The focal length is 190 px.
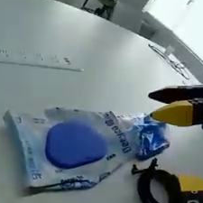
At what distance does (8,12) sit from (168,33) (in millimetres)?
2331

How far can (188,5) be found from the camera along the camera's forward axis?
7.017ft

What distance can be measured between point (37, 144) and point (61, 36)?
1.362 ft

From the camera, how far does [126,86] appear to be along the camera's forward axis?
0.56 m

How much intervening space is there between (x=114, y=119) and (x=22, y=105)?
172 millimetres

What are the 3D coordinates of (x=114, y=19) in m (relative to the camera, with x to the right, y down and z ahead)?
(0.111, -0.613, 1.332)

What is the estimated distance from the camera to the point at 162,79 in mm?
873

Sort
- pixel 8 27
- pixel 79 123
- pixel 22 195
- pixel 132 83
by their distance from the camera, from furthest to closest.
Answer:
1. pixel 132 83
2. pixel 8 27
3. pixel 79 123
4. pixel 22 195

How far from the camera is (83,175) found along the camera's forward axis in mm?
247

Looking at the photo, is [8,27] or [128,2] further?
[128,2]

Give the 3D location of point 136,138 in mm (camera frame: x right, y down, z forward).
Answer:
(66, 68, 344)

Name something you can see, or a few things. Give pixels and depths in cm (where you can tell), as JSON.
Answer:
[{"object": "smaller blue packet", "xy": [151, 136], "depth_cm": 40.3}, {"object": "long white power strip", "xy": [21, 56], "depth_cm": 36.8}, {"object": "coiled black cable", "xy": [153, 191]}]

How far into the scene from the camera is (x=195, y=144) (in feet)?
1.85

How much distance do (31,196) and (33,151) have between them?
0.06 metres

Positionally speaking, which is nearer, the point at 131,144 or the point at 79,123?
the point at 79,123

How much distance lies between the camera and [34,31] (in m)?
0.48

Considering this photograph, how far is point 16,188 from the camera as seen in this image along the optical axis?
7.31 inches

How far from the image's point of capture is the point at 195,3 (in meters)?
2.07
